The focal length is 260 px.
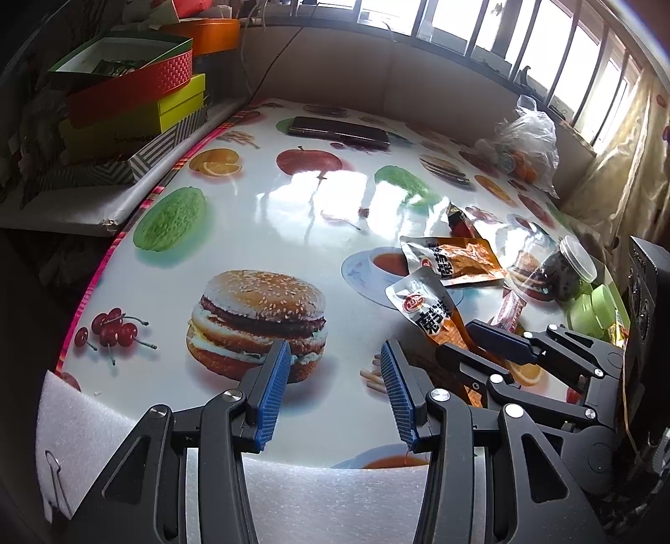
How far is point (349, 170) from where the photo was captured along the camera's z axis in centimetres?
29.7

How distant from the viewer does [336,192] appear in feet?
0.87

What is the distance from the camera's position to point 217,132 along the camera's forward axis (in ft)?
1.08

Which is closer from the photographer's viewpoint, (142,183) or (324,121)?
(142,183)

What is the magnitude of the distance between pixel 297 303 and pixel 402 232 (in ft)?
0.42

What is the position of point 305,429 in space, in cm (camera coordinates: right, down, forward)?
(-1.6, 8.5, 13.0)

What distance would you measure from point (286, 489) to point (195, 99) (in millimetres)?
505

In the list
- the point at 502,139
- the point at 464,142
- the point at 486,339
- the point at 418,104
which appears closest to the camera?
the point at 486,339

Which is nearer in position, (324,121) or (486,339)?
(486,339)

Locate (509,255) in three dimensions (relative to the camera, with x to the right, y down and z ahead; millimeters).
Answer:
(217, -32, 262)

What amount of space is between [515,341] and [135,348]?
0.836ft

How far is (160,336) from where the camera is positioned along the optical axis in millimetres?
143

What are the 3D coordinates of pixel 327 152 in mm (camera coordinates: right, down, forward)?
(-7, -177, 321)

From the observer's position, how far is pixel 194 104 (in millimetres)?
309

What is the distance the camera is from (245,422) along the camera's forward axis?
69 millimetres

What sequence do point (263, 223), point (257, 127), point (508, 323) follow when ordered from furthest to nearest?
point (257, 127) > point (263, 223) > point (508, 323)

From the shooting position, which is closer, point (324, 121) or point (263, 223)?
point (263, 223)

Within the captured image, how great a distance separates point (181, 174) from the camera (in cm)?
24.8

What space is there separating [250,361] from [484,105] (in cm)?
71.4

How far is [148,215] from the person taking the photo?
202 mm

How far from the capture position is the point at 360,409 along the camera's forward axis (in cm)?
14.2

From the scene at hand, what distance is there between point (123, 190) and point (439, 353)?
0.38m

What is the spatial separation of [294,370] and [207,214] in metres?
0.16
